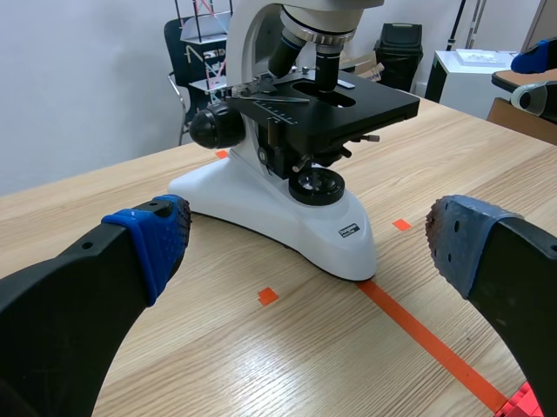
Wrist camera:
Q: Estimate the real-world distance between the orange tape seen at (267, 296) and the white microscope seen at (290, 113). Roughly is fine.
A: 19 cm.
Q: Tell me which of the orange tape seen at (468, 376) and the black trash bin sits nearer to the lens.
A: The orange tape.
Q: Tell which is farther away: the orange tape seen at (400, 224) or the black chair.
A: The black chair.
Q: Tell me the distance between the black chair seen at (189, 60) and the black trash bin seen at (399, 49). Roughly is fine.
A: 149 cm.
